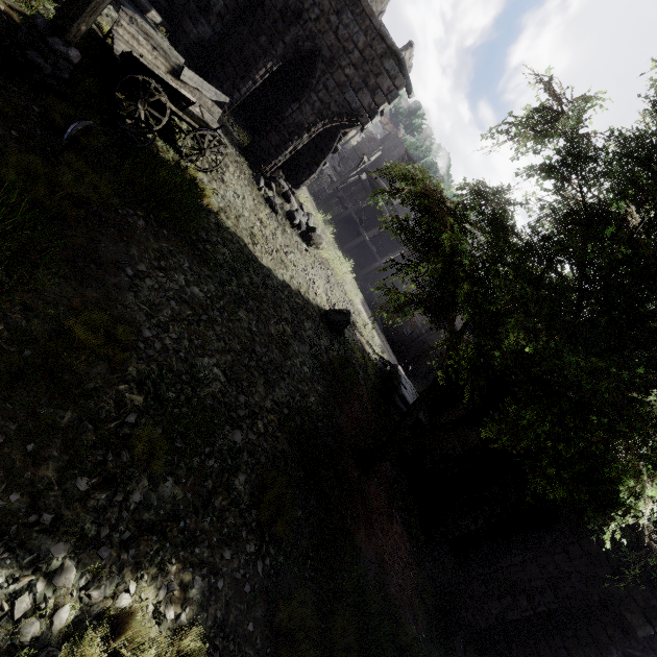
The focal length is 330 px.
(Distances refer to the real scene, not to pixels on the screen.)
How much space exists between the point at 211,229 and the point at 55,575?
24.1ft

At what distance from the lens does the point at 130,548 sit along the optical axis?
367cm

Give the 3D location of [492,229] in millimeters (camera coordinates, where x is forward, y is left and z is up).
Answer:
(9324, -4607, 2768)

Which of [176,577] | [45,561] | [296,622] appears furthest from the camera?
[296,622]

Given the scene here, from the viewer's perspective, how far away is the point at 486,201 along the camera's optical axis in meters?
9.23

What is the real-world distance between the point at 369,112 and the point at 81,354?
12774 mm

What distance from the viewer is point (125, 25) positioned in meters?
7.79

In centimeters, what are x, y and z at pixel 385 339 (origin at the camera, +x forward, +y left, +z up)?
(2447, -418, -79)

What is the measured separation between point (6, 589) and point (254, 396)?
440 centimetres

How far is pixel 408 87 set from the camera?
1216 centimetres

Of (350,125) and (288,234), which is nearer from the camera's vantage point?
(288,234)

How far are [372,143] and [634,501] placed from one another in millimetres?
58077

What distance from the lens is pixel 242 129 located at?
1485 cm

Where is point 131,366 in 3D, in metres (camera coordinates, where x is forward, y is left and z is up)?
(4.82, 2.83, -0.54)

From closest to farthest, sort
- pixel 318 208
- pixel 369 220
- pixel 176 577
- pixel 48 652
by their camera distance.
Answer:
pixel 48 652 < pixel 176 577 < pixel 318 208 < pixel 369 220

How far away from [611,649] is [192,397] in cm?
1360

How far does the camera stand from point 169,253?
6.78m

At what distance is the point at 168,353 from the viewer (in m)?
5.53

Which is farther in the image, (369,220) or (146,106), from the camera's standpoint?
(369,220)

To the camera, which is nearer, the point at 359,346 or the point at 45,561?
the point at 45,561

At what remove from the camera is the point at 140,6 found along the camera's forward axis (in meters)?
10.7

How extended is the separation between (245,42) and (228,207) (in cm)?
775

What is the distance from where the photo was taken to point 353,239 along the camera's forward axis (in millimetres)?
28401
